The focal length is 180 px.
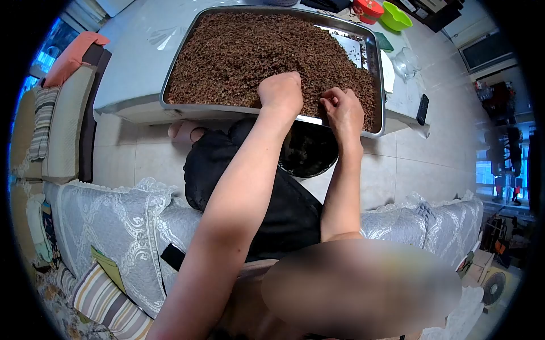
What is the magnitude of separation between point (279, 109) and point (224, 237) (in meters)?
0.207

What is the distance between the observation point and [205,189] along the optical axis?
0.278 metres

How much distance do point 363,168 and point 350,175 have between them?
677mm

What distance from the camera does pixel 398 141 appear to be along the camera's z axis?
884mm

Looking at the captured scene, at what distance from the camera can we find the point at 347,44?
1.304 ft

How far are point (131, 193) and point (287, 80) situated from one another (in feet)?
2.021

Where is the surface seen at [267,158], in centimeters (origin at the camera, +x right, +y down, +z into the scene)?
(-1.0, -2.3, 25.1)

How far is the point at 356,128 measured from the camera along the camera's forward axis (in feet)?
1.027

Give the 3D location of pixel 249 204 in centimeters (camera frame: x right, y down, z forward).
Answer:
(-3.4, 4.2, 23.7)

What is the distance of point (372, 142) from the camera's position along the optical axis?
0.844m

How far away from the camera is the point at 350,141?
310 mm

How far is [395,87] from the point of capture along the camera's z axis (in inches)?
17.28

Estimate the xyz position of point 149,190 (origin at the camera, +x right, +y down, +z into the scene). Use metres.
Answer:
(-0.470, 0.062, 0.533)

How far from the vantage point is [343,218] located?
340mm

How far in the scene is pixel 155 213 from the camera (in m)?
0.499

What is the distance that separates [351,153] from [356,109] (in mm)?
96
